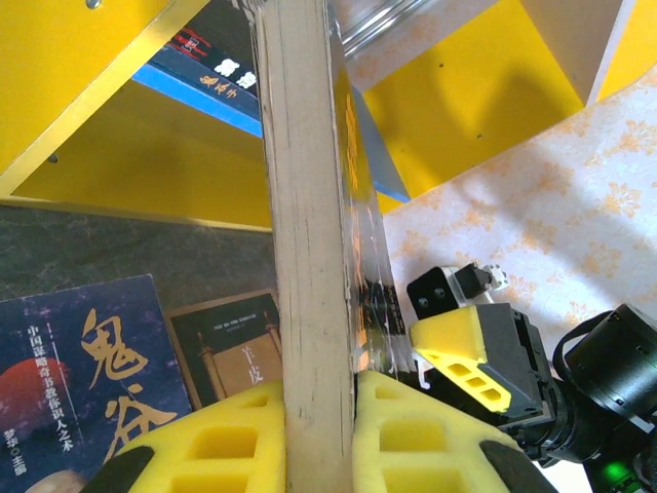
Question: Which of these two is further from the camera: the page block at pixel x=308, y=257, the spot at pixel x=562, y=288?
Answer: spot at pixel x=562, y=288

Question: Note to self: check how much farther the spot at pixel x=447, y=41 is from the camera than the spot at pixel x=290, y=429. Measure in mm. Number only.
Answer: 538

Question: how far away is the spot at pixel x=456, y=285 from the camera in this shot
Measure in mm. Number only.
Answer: 304

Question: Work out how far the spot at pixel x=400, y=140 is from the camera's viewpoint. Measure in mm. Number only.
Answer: 635

